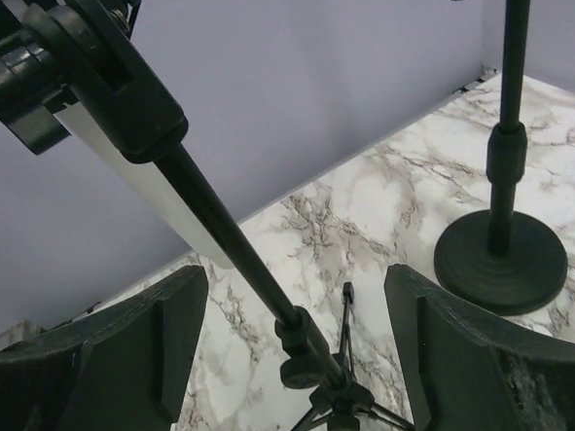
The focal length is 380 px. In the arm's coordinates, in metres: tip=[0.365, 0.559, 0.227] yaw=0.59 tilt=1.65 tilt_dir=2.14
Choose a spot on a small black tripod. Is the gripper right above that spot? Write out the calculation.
Small black tripod: at (350, 400)
Going straight down, the gripper lands at: (365, 410)
Error right in the picture ≈ -0.008 m
Error up in the picture ≈ 0.004 m
Picture right, in the arm's axes = (cos(yaw), sin(yaw)) = (cos(0.59), sin(0.59)) = (0.831, 0.556)
Picture up, in the arm's axes = (-sin(yaw), cos(yaw)) = (-0.556, 0.831)
Move = error right × picture right + error up × picture up = -0.008 × (0.831, 0.556) + 0.004 × (-0.556, 0.831) = (-0.009, -0.001) m
New position = tip + move = (0.365, 0.559) + (-0.009, -0.001) = (0.356, 0.558) m
Distance to move = √((-0.009)² + (-0.001)²) = 0.009 m
Lined up (within 0.02 m)? 0.009 < 0.02, so yes
